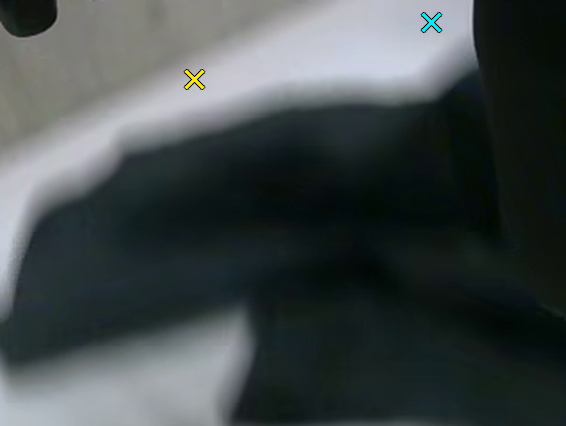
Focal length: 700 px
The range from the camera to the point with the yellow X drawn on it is 740 millimeters.
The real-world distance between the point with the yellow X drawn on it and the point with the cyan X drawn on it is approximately 250 millimeters.
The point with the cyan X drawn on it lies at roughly 637 millimeters from the camera.
